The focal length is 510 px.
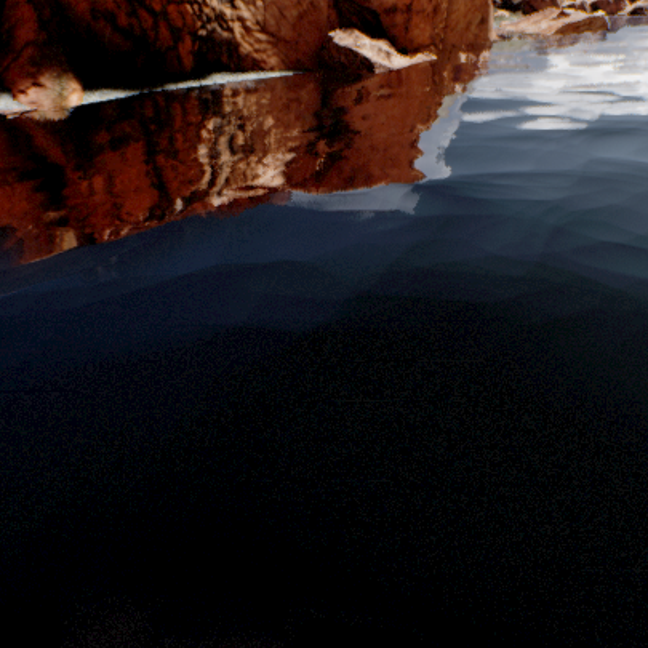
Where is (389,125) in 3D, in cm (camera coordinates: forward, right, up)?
(2585, 338, 1016)

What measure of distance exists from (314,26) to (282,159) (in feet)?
88.3

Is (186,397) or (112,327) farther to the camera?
(112,327)

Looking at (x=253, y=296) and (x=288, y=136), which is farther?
(x=288, y=136)

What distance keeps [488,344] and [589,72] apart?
35416 mm

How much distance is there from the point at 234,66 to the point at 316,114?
15.9 meters

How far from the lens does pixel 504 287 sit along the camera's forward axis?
1221 cm

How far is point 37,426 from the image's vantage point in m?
9.41

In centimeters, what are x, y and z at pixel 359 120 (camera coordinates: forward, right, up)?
(2705, 191, 1085)

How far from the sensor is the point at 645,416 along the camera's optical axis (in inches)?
334

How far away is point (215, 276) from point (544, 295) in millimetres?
8294

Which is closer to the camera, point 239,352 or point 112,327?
point 239,352

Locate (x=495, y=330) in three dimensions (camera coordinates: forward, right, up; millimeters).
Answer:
(10797, 3683, -122)

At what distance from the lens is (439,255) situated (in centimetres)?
1383

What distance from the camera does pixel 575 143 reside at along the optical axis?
71.6ft

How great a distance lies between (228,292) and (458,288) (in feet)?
18.7

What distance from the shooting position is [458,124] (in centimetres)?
2555

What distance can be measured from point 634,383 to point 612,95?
90.2 feet

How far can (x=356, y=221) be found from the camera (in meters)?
16.1

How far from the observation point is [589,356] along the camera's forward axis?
9892 millimetres

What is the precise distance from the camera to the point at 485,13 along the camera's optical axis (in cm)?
5263

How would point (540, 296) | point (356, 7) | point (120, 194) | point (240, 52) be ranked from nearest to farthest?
point (540, 296) → point (120, 194) → point (240, 52) → point (356, 7)

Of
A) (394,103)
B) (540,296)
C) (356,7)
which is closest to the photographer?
(540,296)
